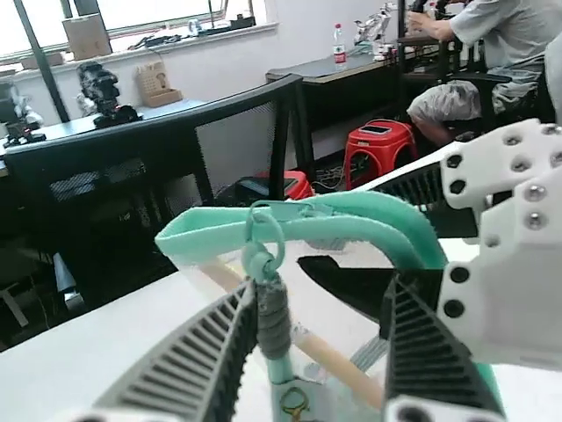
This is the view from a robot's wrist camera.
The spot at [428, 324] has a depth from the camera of 9.5 centimeters.
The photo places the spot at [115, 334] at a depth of 48.6 centimeters.
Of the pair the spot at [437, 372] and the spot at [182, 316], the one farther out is the spot at [182, 316].
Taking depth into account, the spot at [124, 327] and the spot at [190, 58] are 207.2 centimeters apart.
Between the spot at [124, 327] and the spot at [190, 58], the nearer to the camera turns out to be the spot at [124, 327].
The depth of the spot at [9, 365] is 48.9 centimeters.
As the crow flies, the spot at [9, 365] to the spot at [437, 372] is 56.9 centimeters.
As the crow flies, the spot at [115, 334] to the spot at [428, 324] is 47.1 centimeters.
